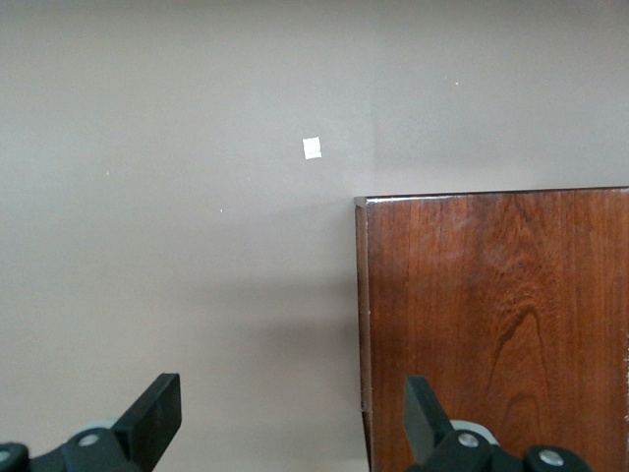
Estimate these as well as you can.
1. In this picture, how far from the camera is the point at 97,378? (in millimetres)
618mm, roughly.
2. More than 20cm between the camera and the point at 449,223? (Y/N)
Y.
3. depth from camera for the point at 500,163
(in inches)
It's 22.1in away.
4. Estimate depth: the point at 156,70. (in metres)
Close to 0.563m.
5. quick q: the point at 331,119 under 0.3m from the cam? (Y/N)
N.
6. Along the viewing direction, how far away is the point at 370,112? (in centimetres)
Close to 56.0cm.
